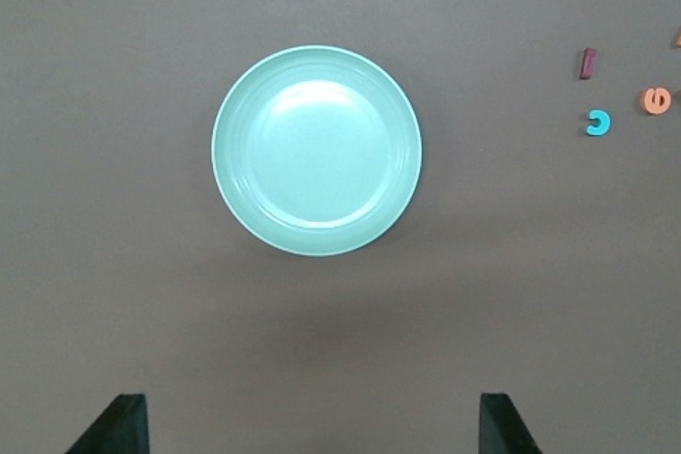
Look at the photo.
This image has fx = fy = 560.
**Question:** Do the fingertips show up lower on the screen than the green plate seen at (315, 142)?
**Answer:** yes

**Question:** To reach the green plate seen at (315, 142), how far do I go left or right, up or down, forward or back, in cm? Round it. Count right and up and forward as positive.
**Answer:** [-3, 8, 39]

